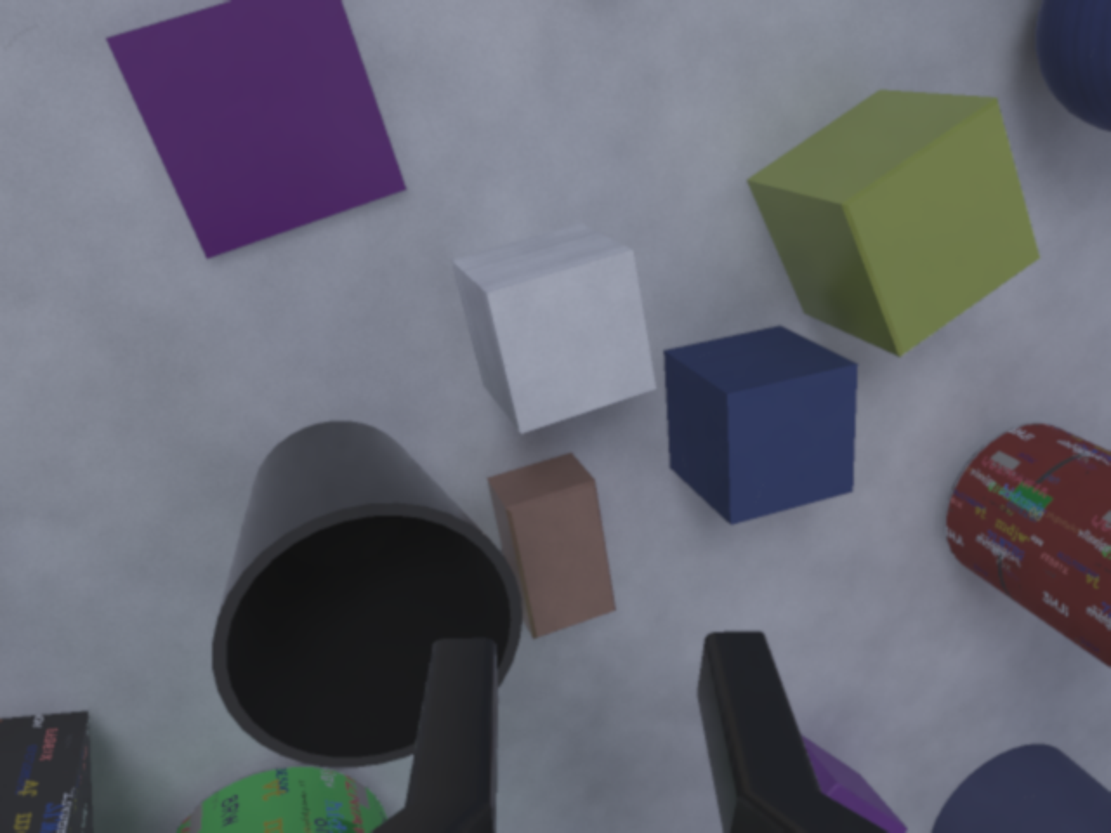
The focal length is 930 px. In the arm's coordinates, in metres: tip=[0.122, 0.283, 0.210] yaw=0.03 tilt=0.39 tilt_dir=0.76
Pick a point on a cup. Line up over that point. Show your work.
Cup: pixel (351, 597)
Spot straight below the gripper: (423, 382)
Gap right in the image ≈ -0.030 m
Gap up in the image ≈ -0.057 m
Image right, in the arm's axes = (cos(yaw), sin(yaw)) = (cos(0.03), sin(0.03)) = (1.000, 0.030)
Image up, in the arm's axes = (-sin(yaw), cos(yaw)) = (-0.030, 1.000)
Move = gap right × image right + gap up × image up = -0.030 × (1.000, 0.030) + (-0.057) × (-0.030, 1.000) = (-0.028, -0.058) m
Target = tip + move = (0.122, 0.283) + (-0.028, -0.058) = (0.094, 0.225) m
Length of the move = √((-0.028)² + (-0.058)²) = 0.064 m
Already lined up (within 0.02 m)? 0.064 ≥ 0.02, so no
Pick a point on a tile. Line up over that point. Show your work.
Tile: pixel (259, 117)
Spot straight below the gripper: (423, 382)
Gap right in the image ≈ -0.038 m
Gap up in the image ≈ 0.077 m
Image right, in the arm's axes = (cos(yaw), sin(yaw)) = (cos(0.03), sin(0.03)) = (1.000, 0.030)
Image up, in the arm's axes = (-sin(yaw), cos(yaw)) = (-0.030, 1.000)
Move = gap right × image right + gap up × image up = -0.038 × (1.000, 0.030) + 0.077 × (-0.030, 1.000) = (-0.040, 0.076) m
Target = tip + move = (0.122, 0.283) + (-0.040, 0.076) = (0.082, 0.359) m
Length of the move = √((-0.040)² + 0.076²) = 0.086 m
Already lined up (within 0.02 m)? 0.086 ≥ 0.02, so no
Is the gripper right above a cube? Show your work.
Cube: pixel (556, 325)
Spot straight below the gripper: (423, 382)
Gap right in the image ≈ 0.029 m
Gap up in the image ≈ 0.026 m
Image right, in the arm's axes = (cos(yaw), sin(yaw)) = (cos(0.03), sin(0.03)) = (1.000, 0.030)
Image up, in the arm's axes = (-sin(yaw), cos(yaw)) = (-0.030, 1.000)
Move = gap right × image right + gap up × image up = 0.029 × (1.000, 0.030) + 0.026 × (-0.030, 1.000) = (0.028, 0.027) m
Target = tip + move = (0.122, 0.283) + (0.028, 0.027) = (0.150, 0.310) m
Length of the move = √(0.028² + 0.027²) = 0.039 m
Lined up (within 0.02 m)? 0.039 ≥ 0.02, so no
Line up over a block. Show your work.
Block: pixel (554, 542)
Spot straight below the gripper: (423, 382)
Gap right in the image ≈ 0.033 m
Gap up in the image ≈ -0.048 m
Image right, in the arm's axes = (cos(yaw), sin(yaw)) = (cos(0.03), sin(0.03)) = (1.000, 0.030)
Image up, in the arm's axes = (-sin(yaw), cos(yaw)) = (-0.030, 1.000)
Move = gap right × image right + gap up × image up = 0.033 × (1.000, 0.030) + (-0.048) × (-0.030, 1.000) = (0.034, -0.047) m
Target = tip + move = (0.122, 0.283) + (0.034, -0.047) = (0.156, 0.236) m
Length of the move = √(0.034² + (-0.047)²) = 0.058 m
Already lined up (within 0.02 m)? 0.058 ≥ 0.02, so no
